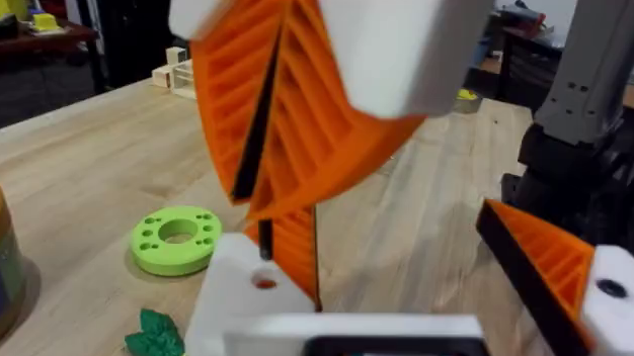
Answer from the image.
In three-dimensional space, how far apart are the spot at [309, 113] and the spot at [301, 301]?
2.5 inches

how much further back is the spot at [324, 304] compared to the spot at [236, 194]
7.8 inches

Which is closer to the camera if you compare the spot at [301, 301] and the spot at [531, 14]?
the spot at [301, 301]

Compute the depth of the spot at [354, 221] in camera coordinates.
17.5 inches

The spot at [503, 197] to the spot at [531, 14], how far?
65.4 inches

